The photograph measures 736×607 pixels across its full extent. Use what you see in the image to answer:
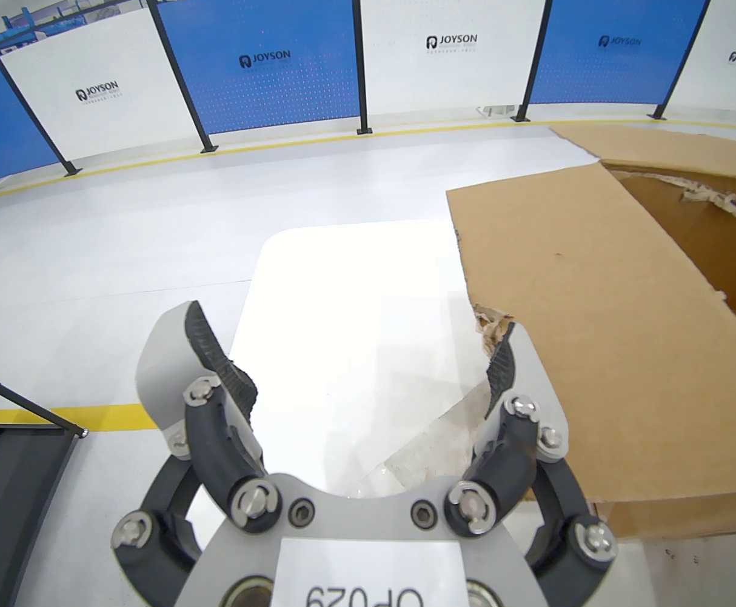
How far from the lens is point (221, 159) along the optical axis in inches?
95.26

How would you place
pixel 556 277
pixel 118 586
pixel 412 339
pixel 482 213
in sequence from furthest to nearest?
pixel 118 586
pixel 412 339
pixel 482 213
pixel 556 277

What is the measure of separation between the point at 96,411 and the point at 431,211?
187.9 centimetres

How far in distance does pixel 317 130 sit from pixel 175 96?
3.915 ft

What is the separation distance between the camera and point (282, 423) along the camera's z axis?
26.6 centimetres

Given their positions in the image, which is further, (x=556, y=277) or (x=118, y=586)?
(x=118, y=586)

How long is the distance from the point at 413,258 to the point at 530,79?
3.025m

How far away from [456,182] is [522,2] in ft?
4.933

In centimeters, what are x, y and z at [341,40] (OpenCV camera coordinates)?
(-19.8, -198.8, 214.1)

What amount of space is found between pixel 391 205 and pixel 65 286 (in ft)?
6.356

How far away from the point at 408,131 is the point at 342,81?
68.9cm

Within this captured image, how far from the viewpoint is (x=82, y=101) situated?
2191 mm

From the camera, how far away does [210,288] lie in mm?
1416

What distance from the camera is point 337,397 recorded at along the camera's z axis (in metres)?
0.282

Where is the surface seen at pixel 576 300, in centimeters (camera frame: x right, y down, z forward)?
(10.5, -0.2, 14.6)

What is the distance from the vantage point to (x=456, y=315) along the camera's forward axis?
0.341 meters

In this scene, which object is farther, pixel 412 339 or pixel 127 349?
pixel 127 349

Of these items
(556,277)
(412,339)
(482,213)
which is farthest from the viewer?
(412,339)

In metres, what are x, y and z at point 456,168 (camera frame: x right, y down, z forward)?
(0.636, -0.977, 2.115)

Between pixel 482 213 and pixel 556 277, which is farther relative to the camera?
pixel 482 213

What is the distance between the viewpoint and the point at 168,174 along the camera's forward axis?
230.1cm

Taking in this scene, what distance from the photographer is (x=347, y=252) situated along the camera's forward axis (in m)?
0.422

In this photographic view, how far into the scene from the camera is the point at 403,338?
32.4 centimetres
